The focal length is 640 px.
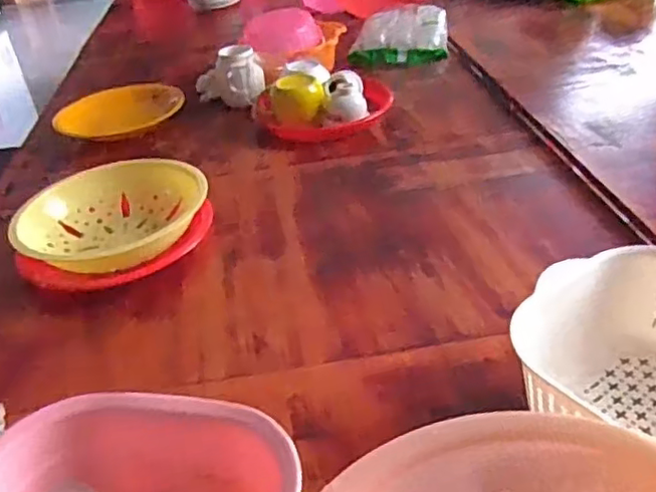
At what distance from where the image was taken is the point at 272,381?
2.110ft

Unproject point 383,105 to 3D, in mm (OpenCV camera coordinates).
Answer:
(101, -256, 1165)

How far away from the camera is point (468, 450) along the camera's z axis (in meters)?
0.448

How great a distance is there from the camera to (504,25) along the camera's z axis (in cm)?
143.6

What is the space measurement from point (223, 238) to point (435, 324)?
32.8 cm

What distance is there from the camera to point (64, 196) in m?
0.906

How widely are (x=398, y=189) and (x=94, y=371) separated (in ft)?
1.598

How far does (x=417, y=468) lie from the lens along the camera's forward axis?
1.440 ft

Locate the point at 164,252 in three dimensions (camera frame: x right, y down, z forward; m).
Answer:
(-0.218, 0.009, 0.851)

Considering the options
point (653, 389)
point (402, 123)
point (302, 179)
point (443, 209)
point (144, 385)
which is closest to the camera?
point (653, 389)

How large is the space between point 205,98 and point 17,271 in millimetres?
574

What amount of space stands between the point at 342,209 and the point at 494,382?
0.367 m

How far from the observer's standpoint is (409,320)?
2.288 ft

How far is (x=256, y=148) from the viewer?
1.096 metres

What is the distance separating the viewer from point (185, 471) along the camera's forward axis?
0.485 m

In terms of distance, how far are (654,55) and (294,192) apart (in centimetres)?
78.3

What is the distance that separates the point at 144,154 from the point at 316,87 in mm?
331

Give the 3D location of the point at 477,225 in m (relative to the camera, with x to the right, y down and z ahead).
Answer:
(0.197, -0.027, 0.838)

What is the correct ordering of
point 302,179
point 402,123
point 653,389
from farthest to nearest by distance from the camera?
point 402,123 > point 302,179 > point 653,389

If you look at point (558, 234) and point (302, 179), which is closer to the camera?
point (558, 234)

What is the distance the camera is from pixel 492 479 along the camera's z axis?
458mm

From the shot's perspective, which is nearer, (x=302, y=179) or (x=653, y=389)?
(x=653, y=389)
